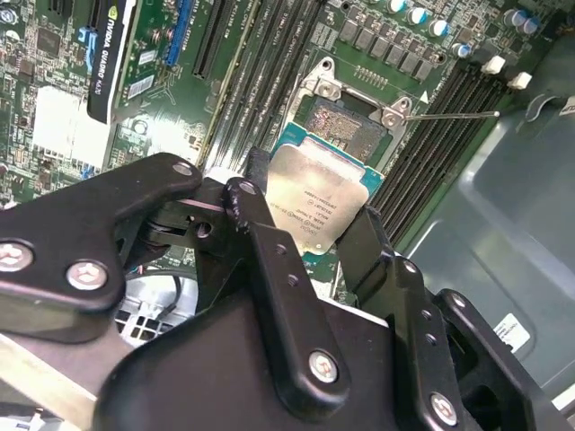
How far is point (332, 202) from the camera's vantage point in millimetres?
145

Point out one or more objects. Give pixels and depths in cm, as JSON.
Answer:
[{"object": "cpu", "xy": [317, 189], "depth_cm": 14.3}]

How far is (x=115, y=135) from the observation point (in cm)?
23.4

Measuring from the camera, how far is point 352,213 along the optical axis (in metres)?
0.148

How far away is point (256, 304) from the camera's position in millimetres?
75

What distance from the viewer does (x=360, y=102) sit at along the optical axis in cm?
22.7

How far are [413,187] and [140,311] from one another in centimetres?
25.7

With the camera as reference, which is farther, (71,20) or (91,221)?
(71,20)

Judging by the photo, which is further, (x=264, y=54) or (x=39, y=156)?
(x=39, y=156)

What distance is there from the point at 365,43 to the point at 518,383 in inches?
7.29

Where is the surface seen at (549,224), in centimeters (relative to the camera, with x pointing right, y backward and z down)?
(13.3, -17.8, 0.6)

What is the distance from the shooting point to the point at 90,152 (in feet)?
0.756

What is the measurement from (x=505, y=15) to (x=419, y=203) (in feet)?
0.410

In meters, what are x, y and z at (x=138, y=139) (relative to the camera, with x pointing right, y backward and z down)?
(-0.098, -0.236, -0.049)

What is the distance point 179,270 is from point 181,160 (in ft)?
0.637

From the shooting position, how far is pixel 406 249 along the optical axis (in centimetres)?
28.0

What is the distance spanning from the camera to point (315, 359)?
0.062 meters

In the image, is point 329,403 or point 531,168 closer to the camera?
point 329,403
